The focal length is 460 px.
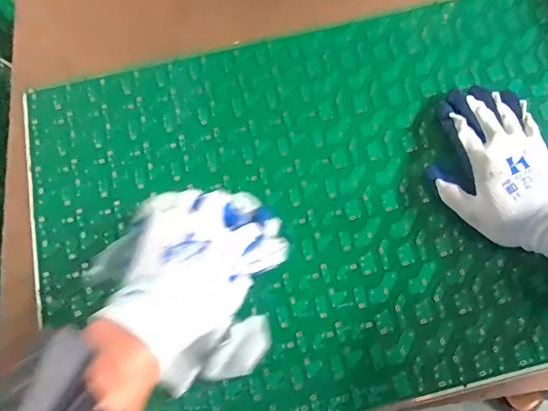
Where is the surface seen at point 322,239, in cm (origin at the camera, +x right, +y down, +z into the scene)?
(4.9, 3.4, 44.3)

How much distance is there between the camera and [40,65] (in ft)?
1.830

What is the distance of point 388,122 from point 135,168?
0.874 ft

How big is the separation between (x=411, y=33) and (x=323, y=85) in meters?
0.120

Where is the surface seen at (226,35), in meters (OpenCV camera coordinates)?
(-0.056, -0.212, 0.601)

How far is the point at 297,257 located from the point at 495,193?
7.57 inches

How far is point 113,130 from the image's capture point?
511 mm

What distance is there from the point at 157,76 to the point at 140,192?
0.450ft

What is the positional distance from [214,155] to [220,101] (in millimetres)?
63

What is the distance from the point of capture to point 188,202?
0.410 metres

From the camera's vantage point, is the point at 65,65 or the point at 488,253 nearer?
the point at 488,253

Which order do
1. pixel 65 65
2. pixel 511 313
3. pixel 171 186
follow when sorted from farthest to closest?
pixel 65 65
pixel 171 186
pixel 511 313

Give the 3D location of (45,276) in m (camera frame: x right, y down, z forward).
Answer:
(-0.216, 0.070, 0.464)

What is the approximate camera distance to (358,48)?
1.673 ft

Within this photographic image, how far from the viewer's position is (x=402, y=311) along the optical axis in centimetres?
41.4

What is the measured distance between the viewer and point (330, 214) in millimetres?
452

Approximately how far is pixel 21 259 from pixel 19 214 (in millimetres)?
46

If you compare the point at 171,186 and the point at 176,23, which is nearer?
the point at 171,186

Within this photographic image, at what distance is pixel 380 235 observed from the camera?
0.439m

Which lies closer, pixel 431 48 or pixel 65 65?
pixel 431 48

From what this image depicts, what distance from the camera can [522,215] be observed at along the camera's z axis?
1.262 ft

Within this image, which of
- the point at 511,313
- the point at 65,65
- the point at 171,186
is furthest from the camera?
the point at 65,65

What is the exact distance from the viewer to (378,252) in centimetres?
43.2
